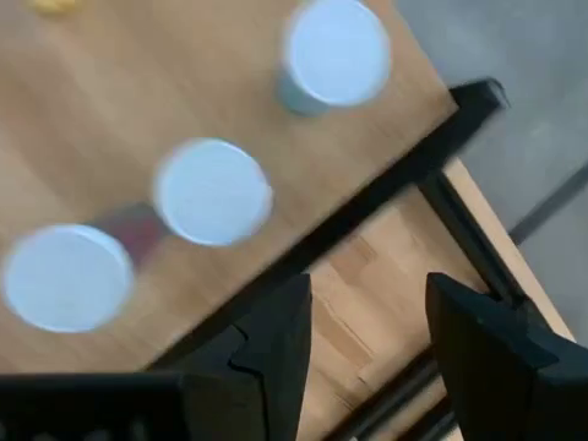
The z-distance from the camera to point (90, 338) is 7 inches.
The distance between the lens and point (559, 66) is 45 inches.
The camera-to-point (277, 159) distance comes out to 6 inches.
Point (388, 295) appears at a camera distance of 13 inches.
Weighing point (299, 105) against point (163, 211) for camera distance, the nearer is point (163, 211).
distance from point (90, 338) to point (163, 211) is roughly 4 inches
